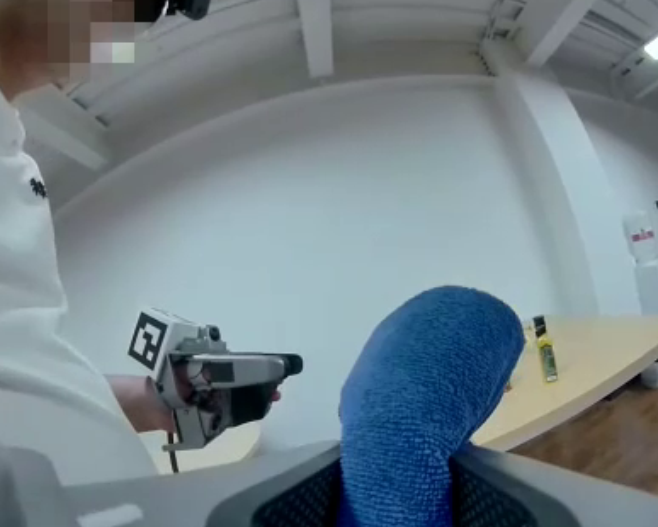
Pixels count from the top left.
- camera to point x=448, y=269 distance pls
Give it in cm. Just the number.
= 140.5
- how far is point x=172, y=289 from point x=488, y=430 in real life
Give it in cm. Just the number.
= 173.1
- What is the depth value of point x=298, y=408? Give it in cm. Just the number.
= 131.9
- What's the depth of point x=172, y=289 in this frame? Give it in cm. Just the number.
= 153.0
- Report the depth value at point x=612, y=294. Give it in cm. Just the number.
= 103.9
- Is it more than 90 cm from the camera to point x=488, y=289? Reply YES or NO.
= YES
